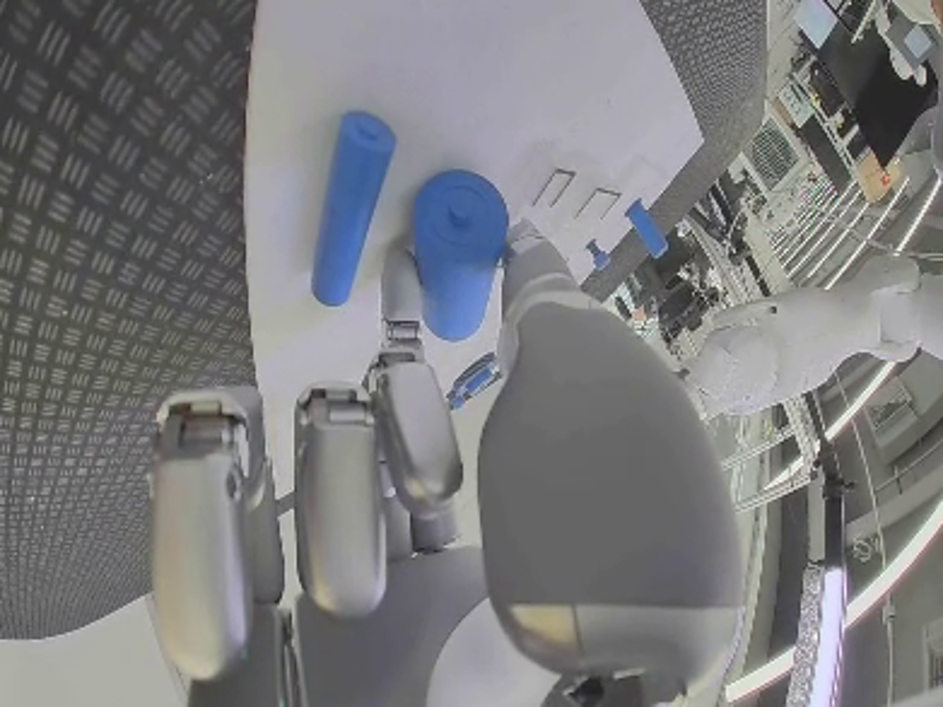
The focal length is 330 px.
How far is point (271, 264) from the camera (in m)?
0.09
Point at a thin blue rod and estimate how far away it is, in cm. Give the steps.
Pixel: (350, 208)
Endpoints: (332, 306), (370, 114)
Apparent span = √((370 - 332)² + (306 - 114)²) = 196 px
Real span ≈ 4.9 cm
Distance = focal length · real span / apparent span = 330 · 4.9 / 196 = 8.3 cm
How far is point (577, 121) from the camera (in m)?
0.13
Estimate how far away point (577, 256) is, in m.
0.27
